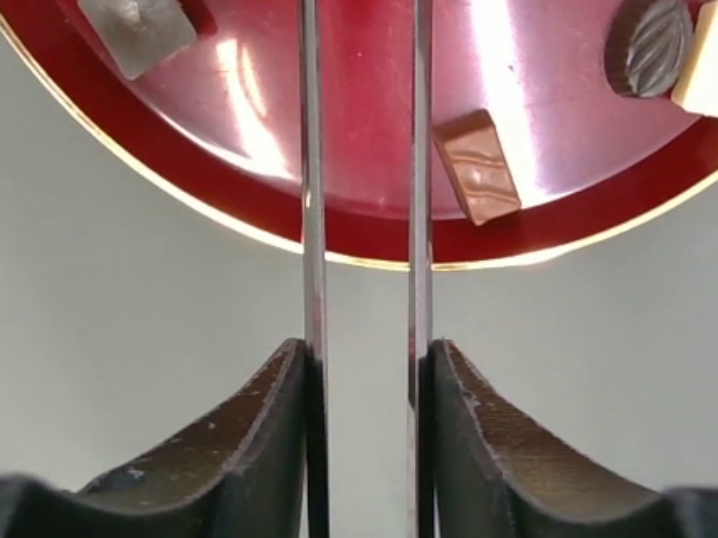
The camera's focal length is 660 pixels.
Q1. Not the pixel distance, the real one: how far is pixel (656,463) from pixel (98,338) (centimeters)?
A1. 24.8 cm.

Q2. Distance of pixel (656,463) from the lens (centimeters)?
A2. 29.3 cm.

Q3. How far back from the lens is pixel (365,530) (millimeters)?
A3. 307 mm.

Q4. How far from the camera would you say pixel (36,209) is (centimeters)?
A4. 24.6 cm.

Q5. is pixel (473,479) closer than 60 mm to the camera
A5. No.

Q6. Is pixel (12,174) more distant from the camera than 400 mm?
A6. No.

